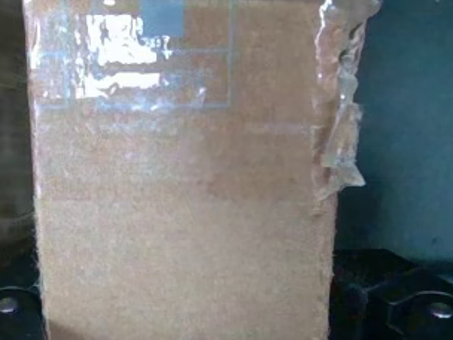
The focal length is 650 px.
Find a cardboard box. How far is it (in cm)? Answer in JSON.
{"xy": [198, 5], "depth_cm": 10.7}
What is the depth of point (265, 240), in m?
0.114
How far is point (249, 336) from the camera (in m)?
0.118
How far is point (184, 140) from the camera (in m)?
0.112
